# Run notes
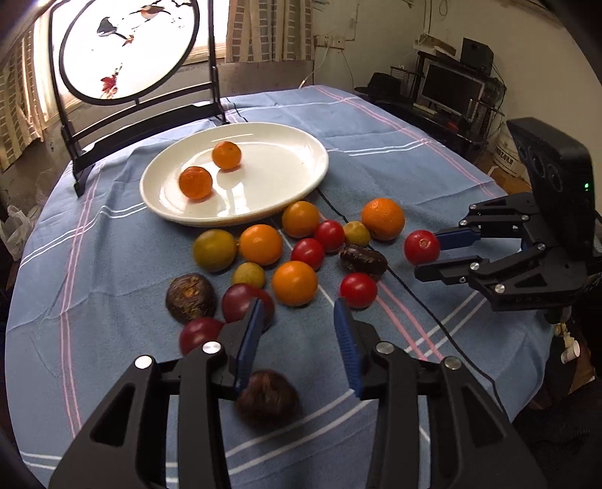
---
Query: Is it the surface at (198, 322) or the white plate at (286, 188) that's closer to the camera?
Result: the surface at (198, 322)
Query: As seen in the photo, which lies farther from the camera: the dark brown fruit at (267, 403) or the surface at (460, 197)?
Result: the surface at (460, 197)
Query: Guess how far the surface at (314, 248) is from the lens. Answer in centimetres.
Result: 19.9 centimetres
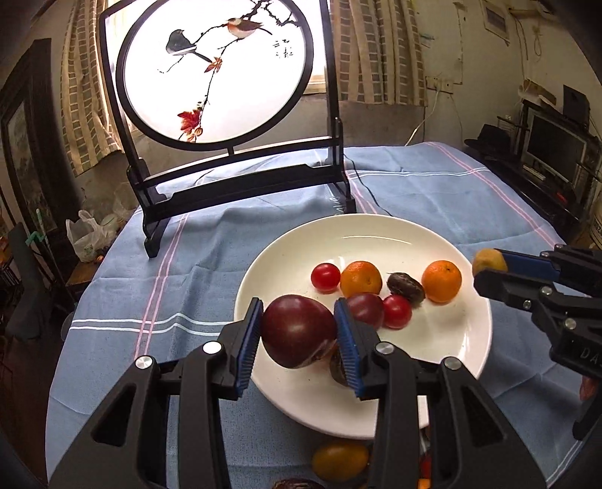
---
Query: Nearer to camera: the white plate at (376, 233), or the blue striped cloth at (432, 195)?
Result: the white plate
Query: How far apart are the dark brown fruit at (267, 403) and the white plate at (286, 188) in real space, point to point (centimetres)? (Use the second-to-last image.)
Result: 23.4 centimetres
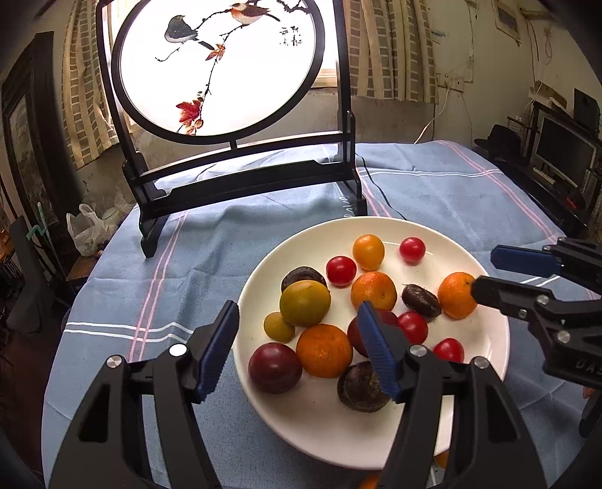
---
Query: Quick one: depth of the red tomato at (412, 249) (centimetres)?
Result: 23.1 centimetres
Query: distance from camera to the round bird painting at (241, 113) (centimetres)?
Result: 27.6 centimetres
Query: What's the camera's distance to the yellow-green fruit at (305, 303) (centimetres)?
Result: 16.7 centimetres
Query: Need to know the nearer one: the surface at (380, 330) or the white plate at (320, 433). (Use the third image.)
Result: the surface at (380, 330)
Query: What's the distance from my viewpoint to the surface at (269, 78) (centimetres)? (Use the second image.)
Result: 27.2 centimetres
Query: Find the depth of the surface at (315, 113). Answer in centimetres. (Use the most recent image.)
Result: 88.8 centimetres
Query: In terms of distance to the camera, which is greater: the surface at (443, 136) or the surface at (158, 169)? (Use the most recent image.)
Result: the surface at (443, 136)
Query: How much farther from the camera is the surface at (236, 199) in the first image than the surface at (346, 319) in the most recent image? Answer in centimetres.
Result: 6.0 centimetres
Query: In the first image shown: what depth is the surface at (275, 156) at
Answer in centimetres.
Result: 33.2 centimetres
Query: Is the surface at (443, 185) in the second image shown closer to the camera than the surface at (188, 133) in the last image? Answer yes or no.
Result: no
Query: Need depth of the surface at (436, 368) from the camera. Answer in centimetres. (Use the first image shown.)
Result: 6.8 centimetres
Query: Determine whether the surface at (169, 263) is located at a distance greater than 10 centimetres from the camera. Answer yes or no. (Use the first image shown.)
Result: yes
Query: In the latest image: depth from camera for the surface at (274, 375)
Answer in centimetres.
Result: 13.7 centimetres
